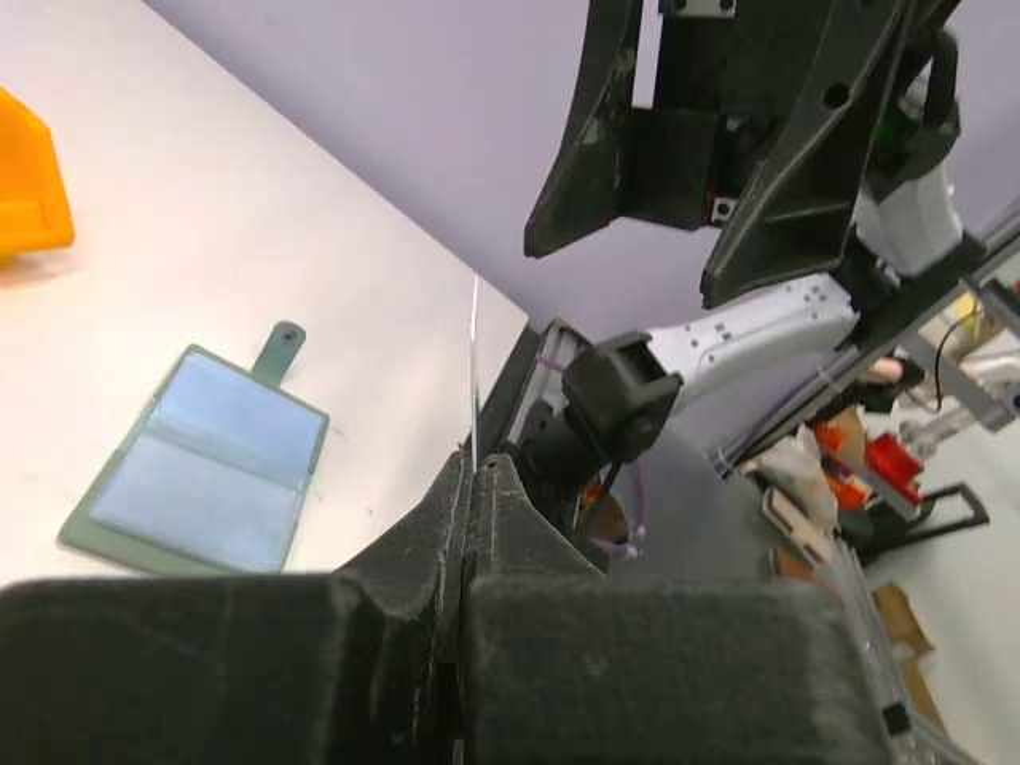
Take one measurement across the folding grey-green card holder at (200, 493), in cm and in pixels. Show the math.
Physical size ≈ 10.3 cm
Edges: (137, 422), (311, 477)
Apparent size = sqrt((311 - 137)^2 + (477 - 422)^2) = 182 px
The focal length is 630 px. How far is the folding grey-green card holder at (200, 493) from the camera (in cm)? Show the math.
Depth = focal length * physical size / apparent size = 630 * 10.3 / 182 = 35.7 cm
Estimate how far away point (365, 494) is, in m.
0.424
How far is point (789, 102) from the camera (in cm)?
23.6
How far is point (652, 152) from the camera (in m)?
0.277
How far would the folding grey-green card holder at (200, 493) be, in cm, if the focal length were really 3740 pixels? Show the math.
Depth = focal length * physical size / apparent size = 3740 * 10.3 / 182 = 211.7 cm
